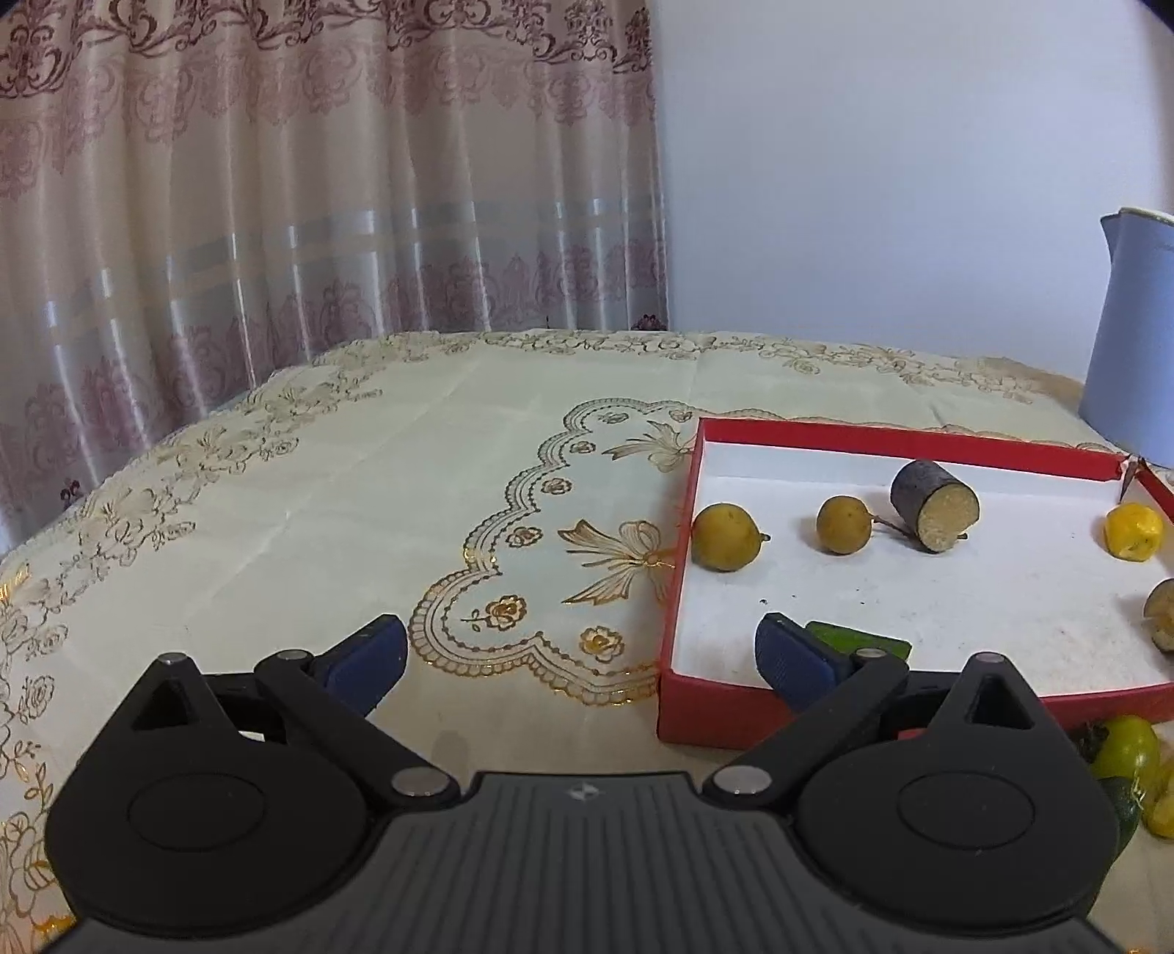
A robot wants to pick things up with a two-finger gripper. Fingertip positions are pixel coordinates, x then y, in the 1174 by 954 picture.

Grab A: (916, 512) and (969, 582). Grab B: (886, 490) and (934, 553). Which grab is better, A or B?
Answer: B

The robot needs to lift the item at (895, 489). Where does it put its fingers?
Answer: [[866, 486], [994, 560]]

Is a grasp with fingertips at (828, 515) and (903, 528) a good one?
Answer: No

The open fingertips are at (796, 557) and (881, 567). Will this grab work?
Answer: No

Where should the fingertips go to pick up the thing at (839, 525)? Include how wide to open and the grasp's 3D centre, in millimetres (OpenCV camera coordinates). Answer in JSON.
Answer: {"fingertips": [[795, 536], [883, 539]], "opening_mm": 46, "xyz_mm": [121, 23, 239]}

